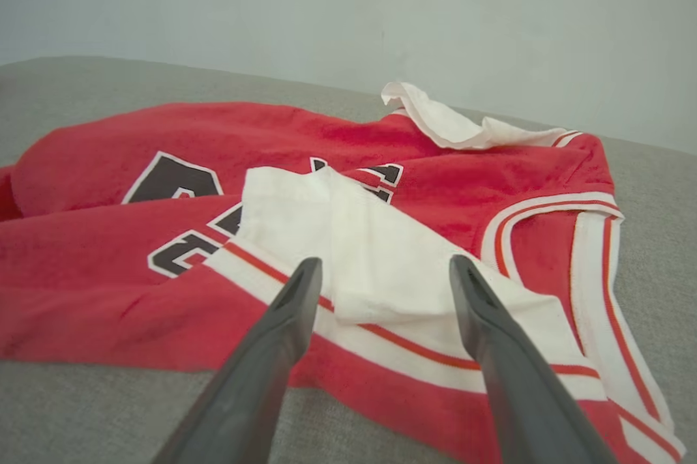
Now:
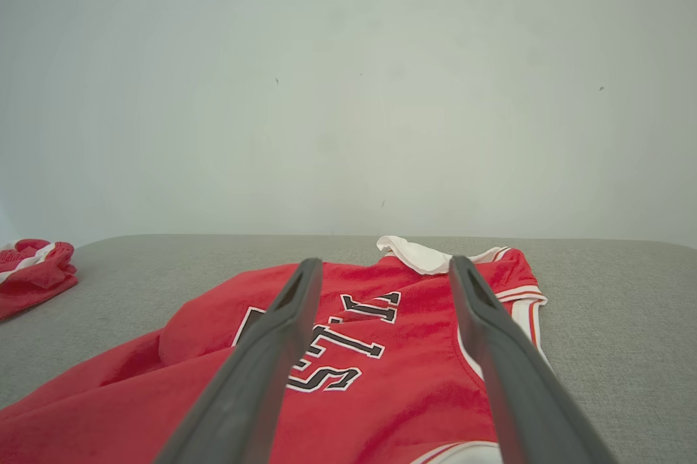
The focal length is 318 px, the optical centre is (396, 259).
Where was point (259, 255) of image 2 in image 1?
[215, 92]
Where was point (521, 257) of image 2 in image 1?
[598, 149]
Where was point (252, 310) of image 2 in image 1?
[162, 157]
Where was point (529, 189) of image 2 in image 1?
[604, 68]
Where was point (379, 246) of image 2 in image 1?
[385, 98]
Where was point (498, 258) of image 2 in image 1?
[562, 144]
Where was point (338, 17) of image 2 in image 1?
out of view
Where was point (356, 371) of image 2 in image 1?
hidden
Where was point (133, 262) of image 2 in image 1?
[53, 82]
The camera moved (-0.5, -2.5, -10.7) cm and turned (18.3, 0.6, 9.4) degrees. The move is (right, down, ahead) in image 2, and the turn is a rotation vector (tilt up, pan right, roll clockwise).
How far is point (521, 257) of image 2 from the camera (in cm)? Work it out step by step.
In image 1: (598, 149)
Lens distortion: small
With the camera's turn undone = (598, 149) rotated by (-18.3, -0.6, -9.4) degrees = (569, 226)
Disparity in x = 569 - 521 = 48 px
Pixels from centre = 569 - 396 = 173 px
Depth = (focal length * move right - pixels from centre * move ahead) / disparity = (318 * (-0.5) - 173 * (-10.7)) / 48 = (-159 - (-1851.1)) / 48 = 1692.1 / 48 = 35.3 cm
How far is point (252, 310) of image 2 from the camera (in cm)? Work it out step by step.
In image 1: (162, 157)
Lens distortion: small
With the camera's turn undone = (162, 157) rotated by (-18.3, -0.6, -9.4) degrees = (159, 299)
Disparity in x = 159 - 252 = -93 px
Pixels from centre = 159 - 396 = -237 px
Depth = (focal length * move right - pixels from centre * move ahead) / disparity = (318 * (-0.5) - (-237) * (-10.7)) / (-93) = (-159 - 2535.9) / (-93) = -2694.9 / (-93) = 29.0 cm
